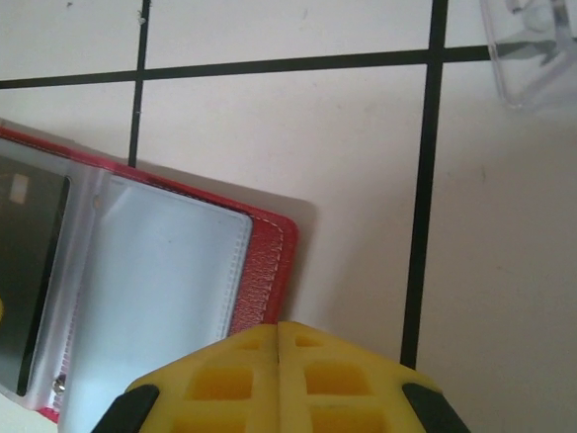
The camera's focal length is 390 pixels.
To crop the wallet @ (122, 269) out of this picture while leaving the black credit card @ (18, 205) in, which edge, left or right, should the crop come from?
Right.
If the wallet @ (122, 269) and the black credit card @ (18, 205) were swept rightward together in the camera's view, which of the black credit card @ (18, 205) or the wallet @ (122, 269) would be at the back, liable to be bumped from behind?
The black credit card.
